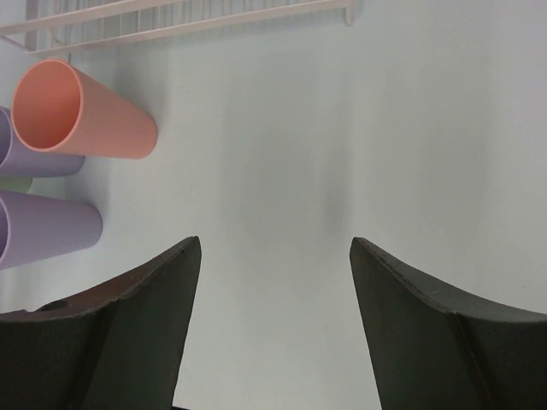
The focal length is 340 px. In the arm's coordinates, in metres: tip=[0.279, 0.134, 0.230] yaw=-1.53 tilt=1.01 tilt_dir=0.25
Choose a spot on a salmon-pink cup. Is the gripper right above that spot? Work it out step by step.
Salmon-pink cup: pixel (65, 113)
Where the gripper would land: (338, 239)
Error right in the image ≈ -0.275 m
Error up in the image ≈ 0.135 m
Image right, in the arm's axes = (cos(yaw), sin(yaw)) = (cos(-1.53), sin(-1.53)) = (0.041, -0.999)
Image up, in the arm's axes = (-sin(yaw), cos(yaw)) = (0.999, 0.041)
Move = error right · image right + error up · image up = -0.275 · (0.041, -0.999) + 0.135 · (0.999, 0.041) = (0.124, 0.280) m
New position = tip + move = (0.279, 0.134) + (0.124, 0.280) = (0.403, 0.414) m
Length of the move = √(0.124² + 0.280²) = 0.306 m
Lined up (within 0.02 m)? 0.306 ≥ 0.02, so no
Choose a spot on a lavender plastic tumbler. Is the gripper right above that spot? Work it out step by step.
Lavender plastic tumbler: pixel (40, 226)
Where the gripper would land: (338, 239)
Error right in the image ≈ -0.290 m
Error up in the image ≈ 0.014 m
Image right, in the arm's axes = (cos(yaw), sin(yaw)) = (cos(-1.53), sin(-1.53)) = (0.041, -0.999)
Image up, in the arm's axes = (-sin(yaw), cos(yaw)) = (0.999, 0.041)
Move = error right · image right + error up · image up = -0.290 · (0.041, -0.999) + 0.014 · (0.999, 0.041) = (0.002, 0.290) m
New position = tip + move = (0.279, 0.134) + (0.002, 0.290) = (0.281, 0.424) m
Length of the move = √(0.002² + 0.290²) = 0.290 m
Lined up (within 0.02 m)? 0.290 ≥ 0.02, so no
